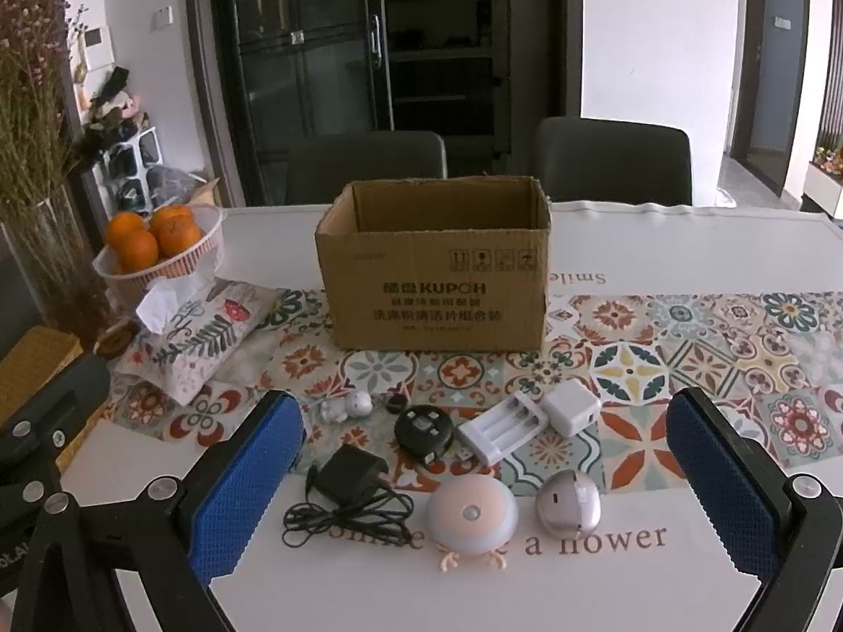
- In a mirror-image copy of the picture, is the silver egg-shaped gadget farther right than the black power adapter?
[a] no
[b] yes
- a
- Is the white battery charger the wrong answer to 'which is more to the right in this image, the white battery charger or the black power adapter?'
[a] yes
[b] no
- b
